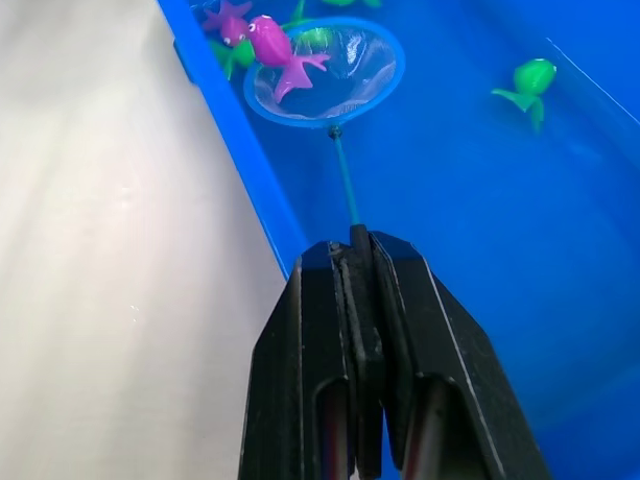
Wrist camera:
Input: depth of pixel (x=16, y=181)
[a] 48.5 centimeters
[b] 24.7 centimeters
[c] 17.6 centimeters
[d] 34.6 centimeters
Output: b
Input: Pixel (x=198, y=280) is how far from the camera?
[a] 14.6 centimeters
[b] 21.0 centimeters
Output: b
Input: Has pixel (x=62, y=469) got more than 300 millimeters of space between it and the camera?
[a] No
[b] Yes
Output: a
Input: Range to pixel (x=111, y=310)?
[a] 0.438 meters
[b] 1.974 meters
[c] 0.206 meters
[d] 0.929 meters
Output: c
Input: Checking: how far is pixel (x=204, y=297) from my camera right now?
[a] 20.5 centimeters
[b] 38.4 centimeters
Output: a
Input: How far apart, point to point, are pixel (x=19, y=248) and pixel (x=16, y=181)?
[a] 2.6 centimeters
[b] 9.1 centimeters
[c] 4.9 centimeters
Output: c
